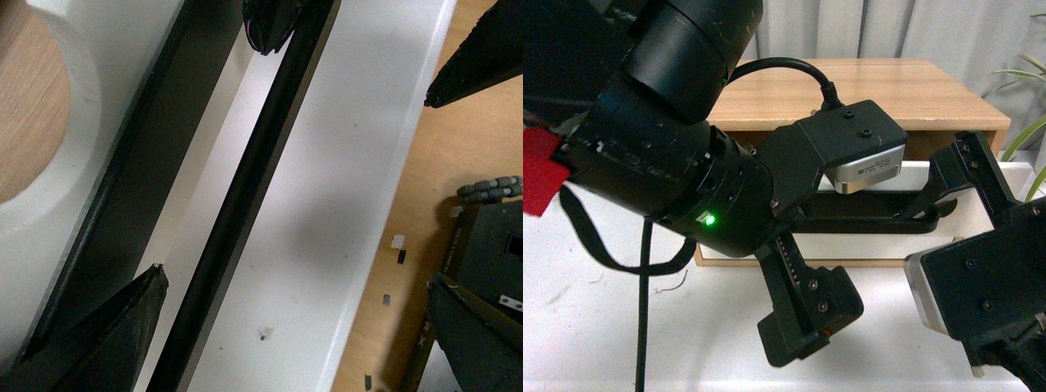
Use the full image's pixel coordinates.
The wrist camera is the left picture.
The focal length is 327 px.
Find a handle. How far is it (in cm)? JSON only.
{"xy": [237, 205], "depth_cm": 9.2}
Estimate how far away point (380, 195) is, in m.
0.239
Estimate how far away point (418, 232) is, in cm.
89.3
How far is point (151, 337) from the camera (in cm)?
9.3
